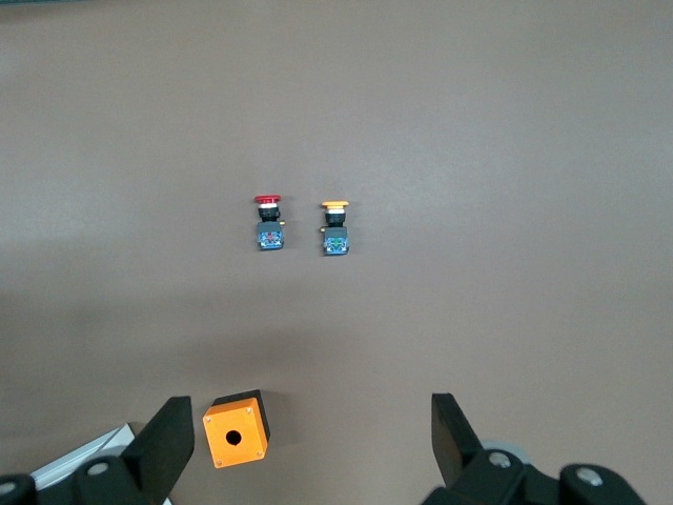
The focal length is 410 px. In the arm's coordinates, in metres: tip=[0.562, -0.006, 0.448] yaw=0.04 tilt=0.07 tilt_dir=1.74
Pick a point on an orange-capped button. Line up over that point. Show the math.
Orange-capped button: at (333, 229)
Spot straight below the gripper: (332, 280)
Gap right in the image ≈ 0.004 m
Gap up in the image ≈ 0.076 m
Image right, in the arm's axes = (cos(yaw), sin(yaw)) = (cos(0.04), sin(0.04)) = (0.999, 0.040)
Image up, in the arm's axes = (-sin(yaw), cos(yaw)) = (-0.040, 0.999)
Move = gap right × image right + gap up × image up = 0.004 × (0.999, 0.040) + 0.076 × (-0.040, 0.999) = (0.001, 0.076) m
Target = tip + move = (0.562, -0.006) + (0.001, 0.076) = (0.563, 0.070) m
Distance to move = √(0.001² + 0.076²) = 0.076 m
Lined up to begin with (within 0.02 m)? 0.076 ≥ 0.02, so no
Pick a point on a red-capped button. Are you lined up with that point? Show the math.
Red-capped button: at (267, 221)
Spot straight below the gripper: (332, 280)
Gap right in the image ≈ -0.092 m
Gap up in the image ≈ 0.089 m
Image right, in the arm's axes = (cos(yaw), sin(yaw)) = (cos(0.04), sin(0.04)) = (0.999, 0.040)
Image up, in the arm's axes = (-sin(yaw), cos(yaw)) = (-0.040, 0.999)
Move = gap right × image right + gap up × image up = -0.092 × (0.999, 0.040) + 0.089 × (-0.040, 0.999) = (-0.095, 0.085) m
Target = tip + move = (0.562, -0.006) + (-0.095, 0.085) = (0.467, 0.079) m
Distance to move = √((-0.095)² + 0.085²) = 0.127 m
Lined up (within 0.02 m)? 0.127 ≥ 0.02, so no
